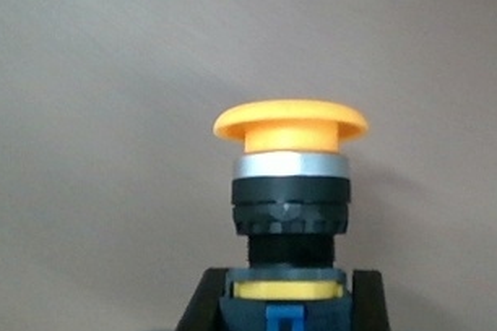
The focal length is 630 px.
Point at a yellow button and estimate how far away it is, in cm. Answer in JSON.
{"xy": [270, 125], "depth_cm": 14.2}
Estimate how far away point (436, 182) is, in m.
0.22
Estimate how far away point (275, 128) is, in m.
0.14
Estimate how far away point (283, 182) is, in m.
0.14
